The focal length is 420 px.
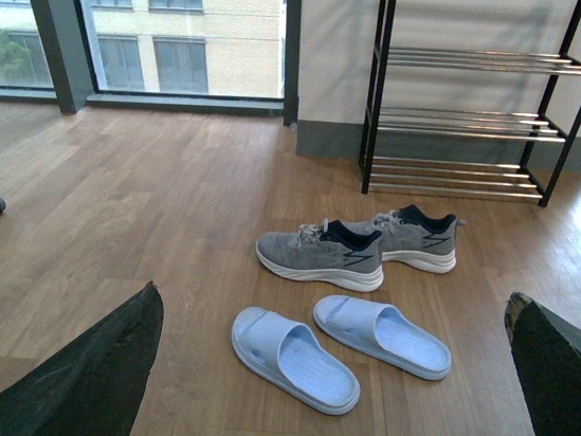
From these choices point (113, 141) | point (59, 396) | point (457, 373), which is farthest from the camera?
point (113, 141)

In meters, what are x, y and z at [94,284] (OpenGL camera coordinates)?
(-0.379, -0.128, -0.818)

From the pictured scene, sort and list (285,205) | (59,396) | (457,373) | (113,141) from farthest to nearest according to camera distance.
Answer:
1. (113,141)
2. (285,205)
3. (457,373)
4. (59,396)

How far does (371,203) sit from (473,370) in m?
0.503

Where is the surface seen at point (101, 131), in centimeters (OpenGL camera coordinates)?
(-67.6, 30.8, -150.0)

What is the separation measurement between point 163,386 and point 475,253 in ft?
2.217

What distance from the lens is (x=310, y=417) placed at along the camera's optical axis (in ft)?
1.978

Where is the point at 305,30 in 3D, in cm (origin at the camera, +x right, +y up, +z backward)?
(4.0, 51.1, -113.8)

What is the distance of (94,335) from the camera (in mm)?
79

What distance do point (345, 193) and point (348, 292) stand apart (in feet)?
1.238

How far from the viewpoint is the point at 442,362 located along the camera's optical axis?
0.665m

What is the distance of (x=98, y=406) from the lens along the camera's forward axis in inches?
2.93

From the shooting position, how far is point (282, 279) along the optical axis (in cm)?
83.6

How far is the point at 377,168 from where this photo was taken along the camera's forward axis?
124.1cm

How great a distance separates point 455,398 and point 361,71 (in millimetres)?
877

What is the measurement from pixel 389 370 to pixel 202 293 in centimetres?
36.2

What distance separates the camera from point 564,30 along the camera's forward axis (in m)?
1.062

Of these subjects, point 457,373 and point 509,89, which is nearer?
point 457,373

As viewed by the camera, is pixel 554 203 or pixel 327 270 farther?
pixel 554 203

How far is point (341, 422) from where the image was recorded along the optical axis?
1.957 ft

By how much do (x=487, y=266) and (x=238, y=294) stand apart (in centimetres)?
51.4

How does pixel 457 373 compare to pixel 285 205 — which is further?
pixel 285 205

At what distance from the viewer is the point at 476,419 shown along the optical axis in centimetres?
60.2
